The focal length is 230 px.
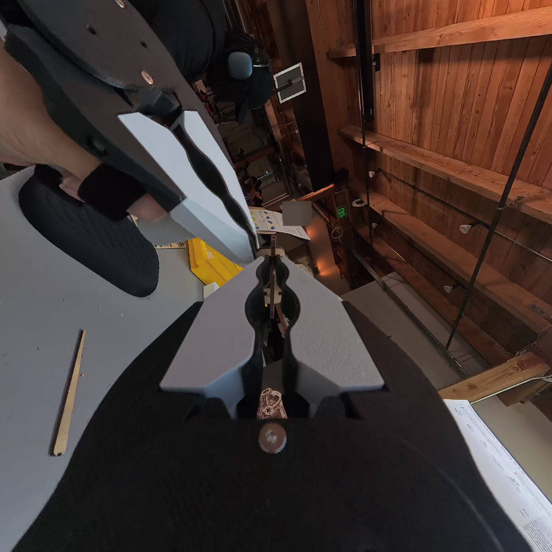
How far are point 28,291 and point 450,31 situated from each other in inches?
136.89

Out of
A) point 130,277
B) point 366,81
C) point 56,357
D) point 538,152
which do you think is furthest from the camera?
point 366,81

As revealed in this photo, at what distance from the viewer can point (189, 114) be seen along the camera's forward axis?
13.8 centimetres

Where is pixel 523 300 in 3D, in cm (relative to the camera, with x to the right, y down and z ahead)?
(288.2, 28.0, 270.1)

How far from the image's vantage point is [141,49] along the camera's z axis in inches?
4.61

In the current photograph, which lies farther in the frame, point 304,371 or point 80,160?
point 80,160

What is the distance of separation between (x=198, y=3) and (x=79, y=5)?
3.203ft

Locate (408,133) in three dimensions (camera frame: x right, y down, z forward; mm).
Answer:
(1999, -2150, 3489)

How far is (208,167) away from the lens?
0.141m

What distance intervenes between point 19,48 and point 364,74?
4.357 m

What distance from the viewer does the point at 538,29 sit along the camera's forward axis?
1.573 metres

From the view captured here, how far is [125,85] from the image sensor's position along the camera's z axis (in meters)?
0.102

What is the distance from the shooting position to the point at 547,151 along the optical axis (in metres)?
2.031

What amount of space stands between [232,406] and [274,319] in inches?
95.65

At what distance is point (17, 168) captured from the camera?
0.258 metres

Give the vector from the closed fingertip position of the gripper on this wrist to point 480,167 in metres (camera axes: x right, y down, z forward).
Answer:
(2.344, -1.231, 2.495)

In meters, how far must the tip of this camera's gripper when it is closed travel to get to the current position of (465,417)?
0.690

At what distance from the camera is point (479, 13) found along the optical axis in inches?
81.69

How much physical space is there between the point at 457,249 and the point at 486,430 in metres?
3.716

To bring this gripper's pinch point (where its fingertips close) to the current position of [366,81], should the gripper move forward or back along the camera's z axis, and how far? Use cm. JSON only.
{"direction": "forward", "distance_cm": 311.0}

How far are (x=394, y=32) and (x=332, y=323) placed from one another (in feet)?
14.805

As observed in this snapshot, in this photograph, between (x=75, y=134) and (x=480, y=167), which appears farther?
(x=480, y=167)

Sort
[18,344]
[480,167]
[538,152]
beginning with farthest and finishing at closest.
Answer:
1. [480,167]
2. [538,152]
3. [18,344]

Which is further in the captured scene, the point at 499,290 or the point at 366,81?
the point at 366,81

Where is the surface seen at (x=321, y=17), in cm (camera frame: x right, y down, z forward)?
(74.0, -416.3, 373.7)

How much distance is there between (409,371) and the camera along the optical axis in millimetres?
68

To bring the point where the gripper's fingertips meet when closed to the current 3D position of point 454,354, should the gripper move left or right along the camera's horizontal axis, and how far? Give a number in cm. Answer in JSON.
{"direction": "right", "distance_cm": 316.1}
